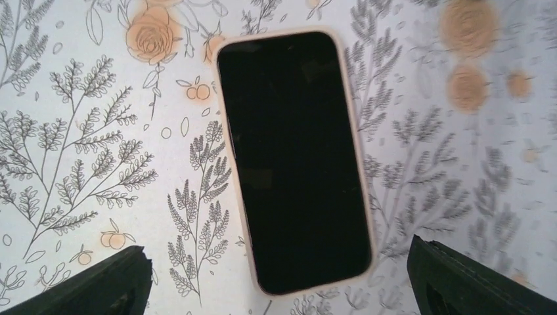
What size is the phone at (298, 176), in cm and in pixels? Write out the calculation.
Physical size ≈ 15.8 cm
Endpoints: (271, 34), (320, 286)
Apparent size = sqrt((320 - 271)^2 + (286 - 34)^2) = 257 px
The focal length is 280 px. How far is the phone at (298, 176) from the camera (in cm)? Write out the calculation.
Depth = focal length * physical size / apparent size = 280 * 15.8 / 257 = 17.2 cm
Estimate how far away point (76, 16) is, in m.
0.157
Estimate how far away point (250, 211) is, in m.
0.169
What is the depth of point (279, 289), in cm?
17.4
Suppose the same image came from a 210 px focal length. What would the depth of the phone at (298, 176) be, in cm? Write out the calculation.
Depth = focal length * physical size / apparent size = 210 * 15.8 / 257 = 12.9 cm
